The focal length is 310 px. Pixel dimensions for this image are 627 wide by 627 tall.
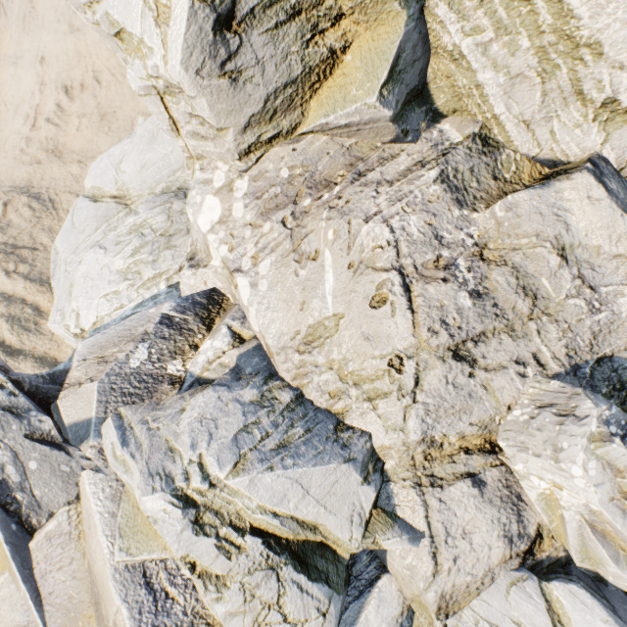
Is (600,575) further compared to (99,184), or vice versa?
(99,184)

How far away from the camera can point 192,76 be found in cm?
676

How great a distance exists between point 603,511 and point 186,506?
25.4 ft

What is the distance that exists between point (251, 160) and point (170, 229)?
5.60 metres

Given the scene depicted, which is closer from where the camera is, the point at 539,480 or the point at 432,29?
the point at 539,480

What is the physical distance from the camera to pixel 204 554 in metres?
6.12

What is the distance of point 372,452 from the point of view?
7.00m

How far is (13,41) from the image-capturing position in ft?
106

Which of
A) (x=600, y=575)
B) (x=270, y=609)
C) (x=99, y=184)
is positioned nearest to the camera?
(x=270, y=609)

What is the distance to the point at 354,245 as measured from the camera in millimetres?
7574

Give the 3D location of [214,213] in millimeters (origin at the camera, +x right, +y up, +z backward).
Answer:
(-2815, 2843, -8875)

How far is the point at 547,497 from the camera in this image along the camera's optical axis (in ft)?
21.2

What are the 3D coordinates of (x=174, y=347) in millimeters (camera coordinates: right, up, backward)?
(-3759, -916, -8500)

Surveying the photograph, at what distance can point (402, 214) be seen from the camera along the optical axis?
7.41 meters

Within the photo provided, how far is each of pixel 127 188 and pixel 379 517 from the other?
1632cm

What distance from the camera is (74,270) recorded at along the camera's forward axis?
1384cm

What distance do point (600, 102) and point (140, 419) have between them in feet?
41.2

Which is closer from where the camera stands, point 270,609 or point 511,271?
point 270,609

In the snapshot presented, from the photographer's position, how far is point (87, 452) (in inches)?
304

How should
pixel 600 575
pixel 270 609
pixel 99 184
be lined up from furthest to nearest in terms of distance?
pixel 99 184 → pixel 600 575 → pixel 270 609

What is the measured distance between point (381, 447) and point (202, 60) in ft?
30.3

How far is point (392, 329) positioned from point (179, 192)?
10762mm

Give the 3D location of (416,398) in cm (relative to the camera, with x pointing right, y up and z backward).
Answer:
(229, -188, -695)
